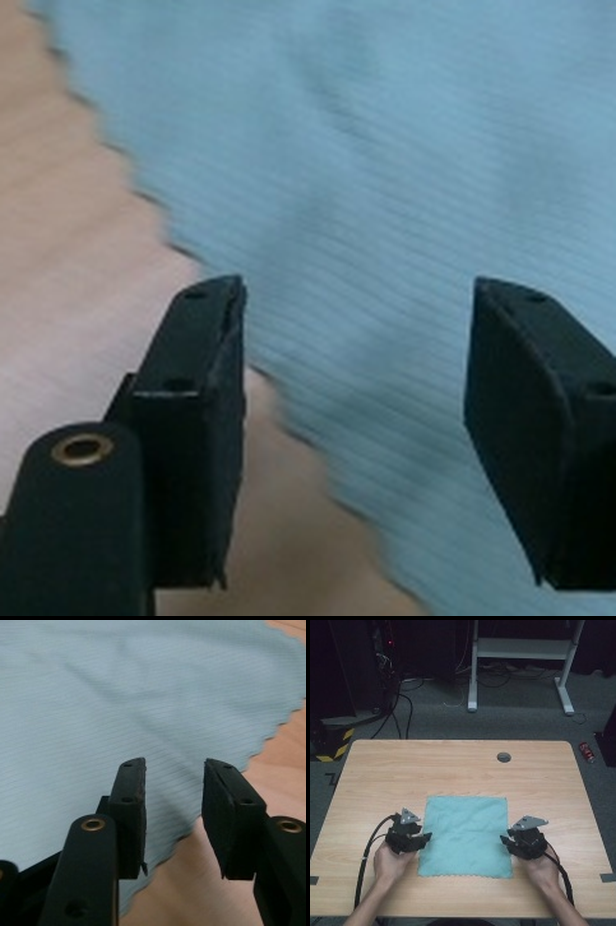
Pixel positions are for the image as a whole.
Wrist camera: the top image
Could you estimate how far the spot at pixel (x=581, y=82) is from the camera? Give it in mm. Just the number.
153
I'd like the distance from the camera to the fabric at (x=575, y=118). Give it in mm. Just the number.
149
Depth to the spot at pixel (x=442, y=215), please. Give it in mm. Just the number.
137
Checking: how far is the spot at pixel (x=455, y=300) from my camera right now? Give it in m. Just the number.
0.130
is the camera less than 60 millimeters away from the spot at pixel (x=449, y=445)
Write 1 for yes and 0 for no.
0
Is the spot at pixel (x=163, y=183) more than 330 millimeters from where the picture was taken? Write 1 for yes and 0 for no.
0
